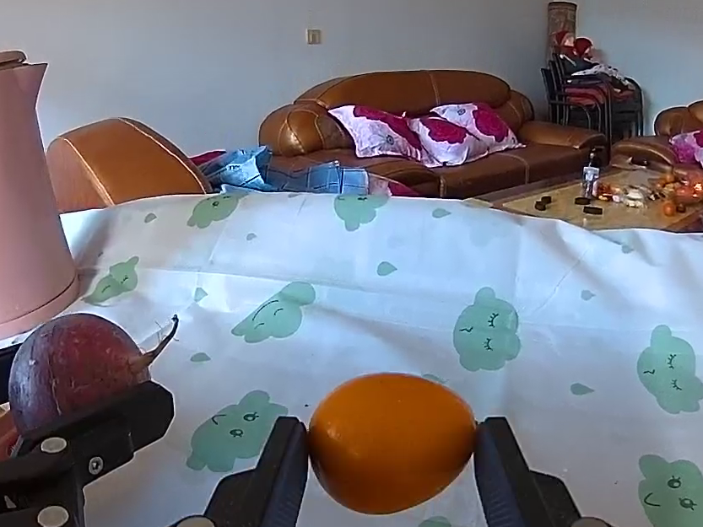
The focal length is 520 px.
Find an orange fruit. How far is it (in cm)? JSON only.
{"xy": [388, 441], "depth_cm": 11.2}
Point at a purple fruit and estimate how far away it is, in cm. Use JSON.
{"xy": [74, 362], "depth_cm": 13.1}
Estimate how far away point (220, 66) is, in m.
2.414
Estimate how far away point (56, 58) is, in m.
1.851
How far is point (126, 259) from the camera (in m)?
0.428
